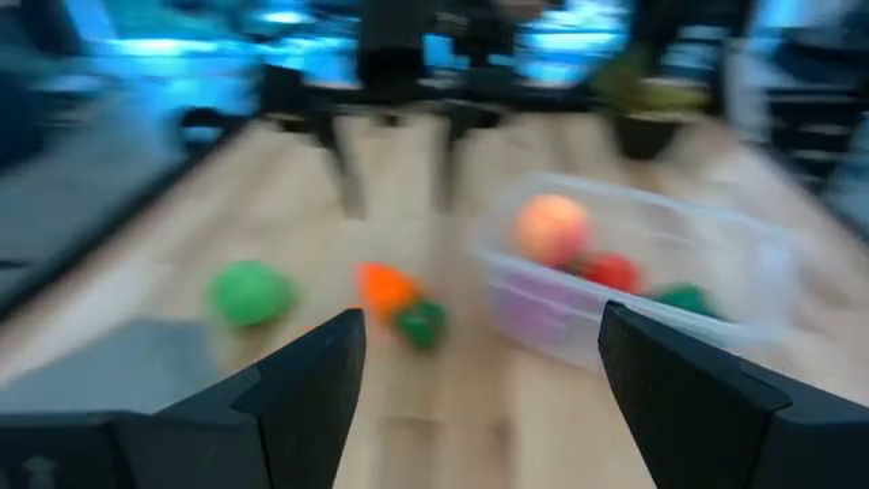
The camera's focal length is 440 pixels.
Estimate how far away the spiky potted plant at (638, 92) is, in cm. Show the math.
Actual size ≈ 11.8 cm
Opposite edges: (609, 61), (675, 132)
Size in pixels = √((675 − 609)² + (132 − 61)²) = 97 px
Distance = focal length × actual size ÷ size in pixels = 440 × 11.8 ÷ 97 = 53.5 cm
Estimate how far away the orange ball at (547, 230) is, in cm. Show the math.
Actual size ≈ 5.0 cm
Opposite edges: (515, 230), (587, 230)
Size in pixels = 587 − 515 = 72 px
Distance = focal length × actual size ÷ size in pixels = 440 × 5.0 ÷ 72 = 30.6 cm
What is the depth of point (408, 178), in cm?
53.6
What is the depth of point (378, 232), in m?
0.44
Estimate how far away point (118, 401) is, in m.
0.27
